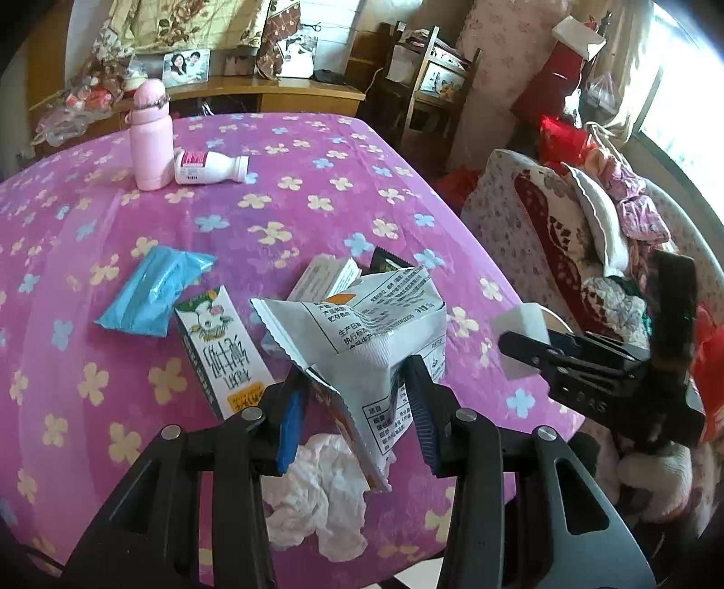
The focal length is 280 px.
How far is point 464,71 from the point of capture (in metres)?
1.080

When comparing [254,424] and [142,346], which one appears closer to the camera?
[254,424]

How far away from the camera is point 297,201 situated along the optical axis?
363 mm

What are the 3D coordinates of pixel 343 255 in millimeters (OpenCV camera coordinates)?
(-18, -46, 319)

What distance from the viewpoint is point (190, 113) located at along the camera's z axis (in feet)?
3.243

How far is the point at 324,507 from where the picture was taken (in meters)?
0.141

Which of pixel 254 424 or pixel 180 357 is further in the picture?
pixel 180 357

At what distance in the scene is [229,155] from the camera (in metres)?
0.410

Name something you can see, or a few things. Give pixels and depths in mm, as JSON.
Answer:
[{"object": "crumpled white printed wrapper", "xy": [367, 335], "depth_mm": 108}]

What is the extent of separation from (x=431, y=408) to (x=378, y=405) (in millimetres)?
31

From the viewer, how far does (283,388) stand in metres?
0.091

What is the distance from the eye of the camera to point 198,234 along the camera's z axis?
28.2cm

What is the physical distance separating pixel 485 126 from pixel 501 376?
1.669 metres

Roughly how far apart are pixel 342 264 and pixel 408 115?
131.4 cm

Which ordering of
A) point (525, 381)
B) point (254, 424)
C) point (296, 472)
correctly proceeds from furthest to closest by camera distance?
1. point (525, 381)
2. point (296, 472)
3. point (254, 424)

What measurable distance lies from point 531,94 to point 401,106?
2.637 ft

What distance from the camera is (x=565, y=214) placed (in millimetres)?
673

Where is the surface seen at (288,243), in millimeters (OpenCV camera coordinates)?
(-81, -60, 309)
